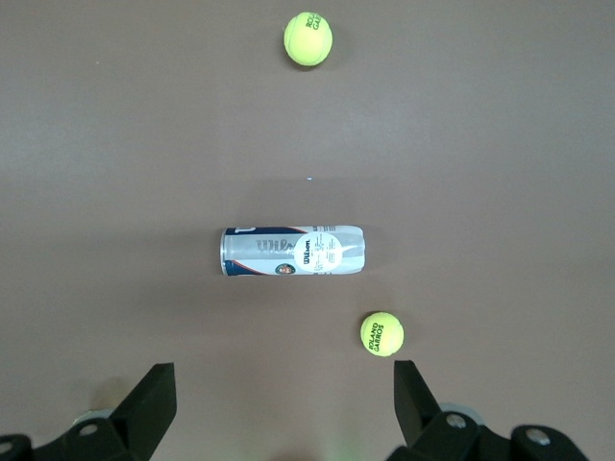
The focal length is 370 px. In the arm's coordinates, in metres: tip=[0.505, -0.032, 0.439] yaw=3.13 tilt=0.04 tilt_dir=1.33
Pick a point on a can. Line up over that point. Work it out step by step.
Can: pixel (293, 251)
Going straight down, the gripper lands at: (302, 232)
Error right in the picture ≈ -0.012 m
Error up in the picture ≈ -0.025 m
Picture right, in the arm's axes = (cos(yaw), sin(yaw)) = (cos(3.13), sin(3.13)) = (-1.000, 0.012)
Picture up, in the arm's axes = (-sin(yaw), cos(yaw)) = (-0.012, -1.000)
Move = error right × picture right + error up × picture up = -0.012 × (-1.000, 0.012) + (-0.025) × (-0.012, -1.000) = (0.012, 0.025) m
Target = tip + move = (0.505, -0.032) + (0.012, 0.025) = (0.517, -0.007) m
Distance to move = √(0.012² + 0.025²) = 0.028 m
Lined up before moving (within 0.02 m)? 0.028 ≥ 0.02, so no
